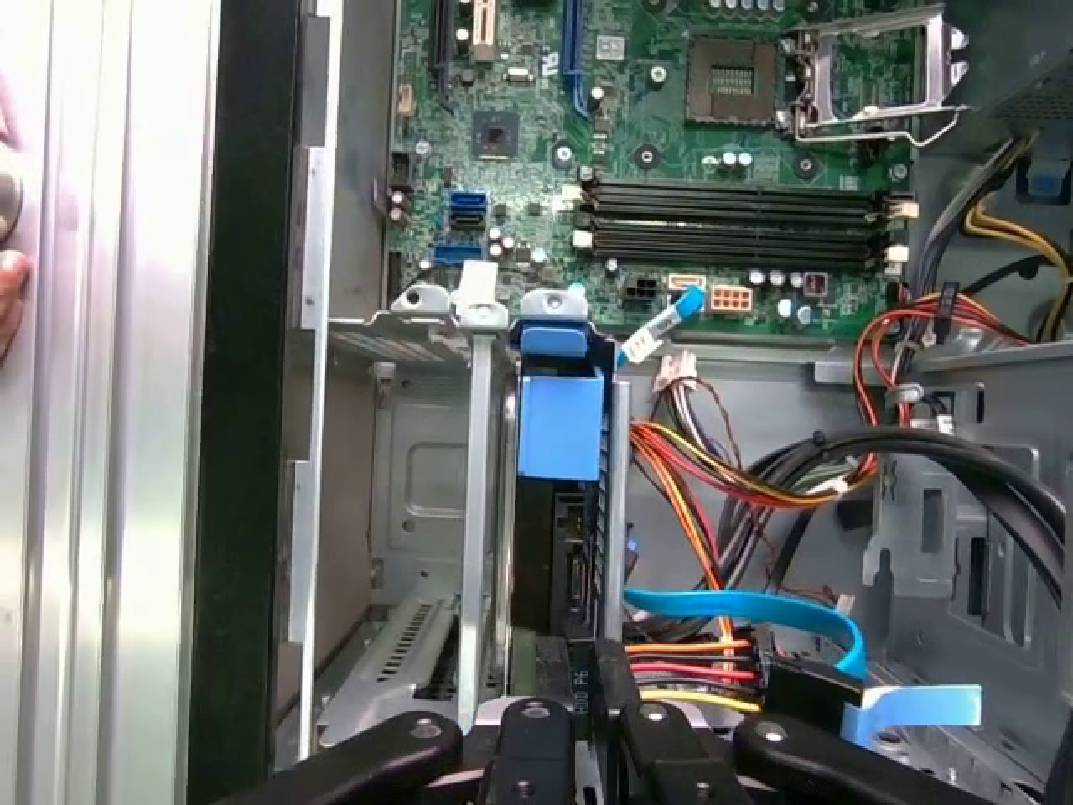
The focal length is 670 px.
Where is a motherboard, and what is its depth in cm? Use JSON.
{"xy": [597, 146], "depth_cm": 31.0}
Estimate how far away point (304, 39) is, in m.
0.16
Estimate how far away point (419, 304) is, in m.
0.17
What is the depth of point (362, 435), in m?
0.30
